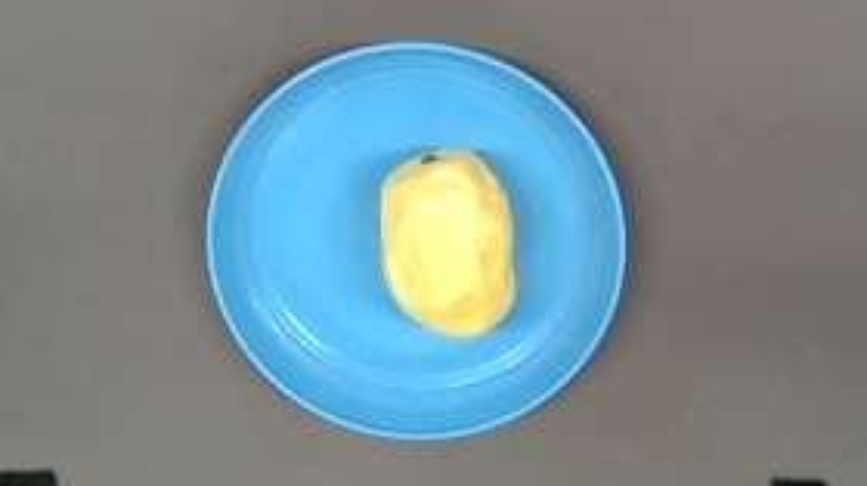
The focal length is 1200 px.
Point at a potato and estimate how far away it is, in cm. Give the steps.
Location: (444, 243)
Opposite edges: (448, 150), (448, 335)
Span in the image = 335 - 150 = 185 px
Real span ≈ 8.7 cm
Distance = focal length × real span / span in the image = 1200 × 8.7 / 185 = 56.4 cm
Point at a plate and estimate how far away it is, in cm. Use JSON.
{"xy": [280, 249], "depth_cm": 58.7}
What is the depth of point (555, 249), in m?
0.581
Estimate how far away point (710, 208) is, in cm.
58.7
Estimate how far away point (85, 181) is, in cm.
58.9
